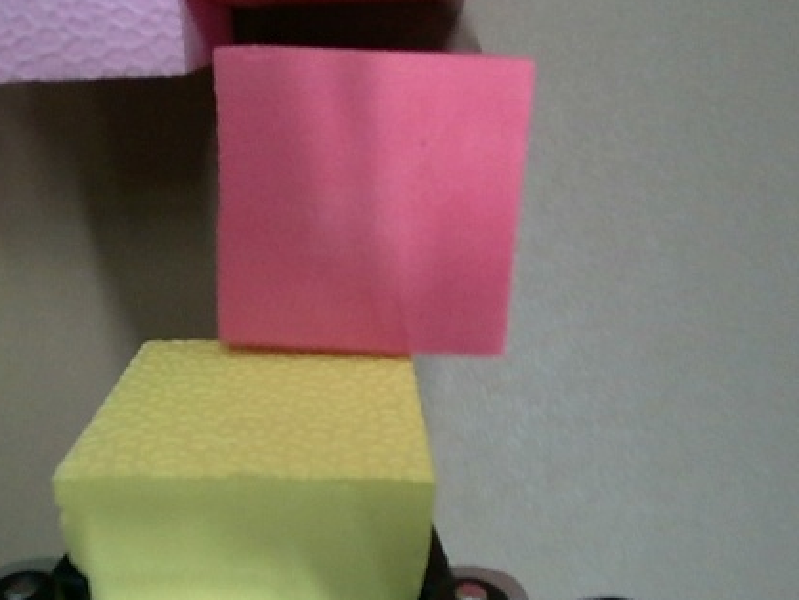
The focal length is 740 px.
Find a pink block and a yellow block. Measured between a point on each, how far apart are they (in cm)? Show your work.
Pink block: pixel (371, 165), depth: about 13.9 cm
Yellow block: pixel (243, 492), depth: about 11.7 cm
Gap in the image plane: about 5.9 cm
Depth gap = 13.9 - 11.7 = 2.2 cm
Distance = sqrt(gap in the image plane^2 + depth gap^2) = sqrt(5.9^2 + 2.2^2) = 6.3 cm
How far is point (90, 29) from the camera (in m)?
0.133
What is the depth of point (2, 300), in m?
0.220
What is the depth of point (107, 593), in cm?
12.2
